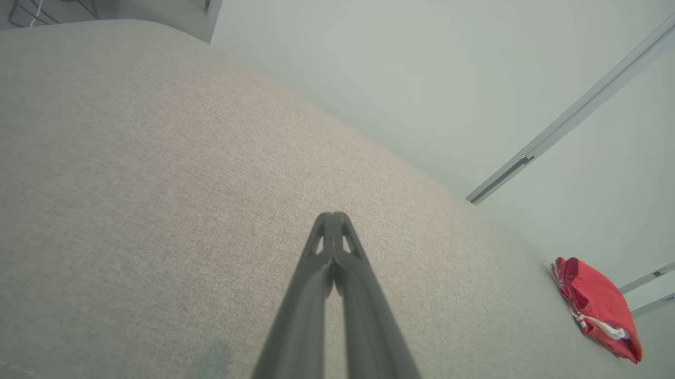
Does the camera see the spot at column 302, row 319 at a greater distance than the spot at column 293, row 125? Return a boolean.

false

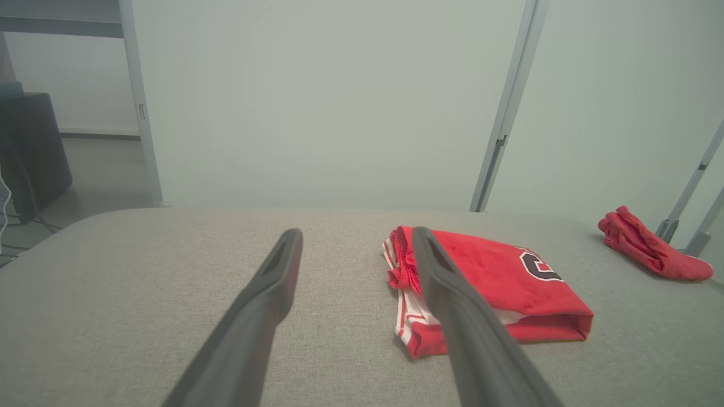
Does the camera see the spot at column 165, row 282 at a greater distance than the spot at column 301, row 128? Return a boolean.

false

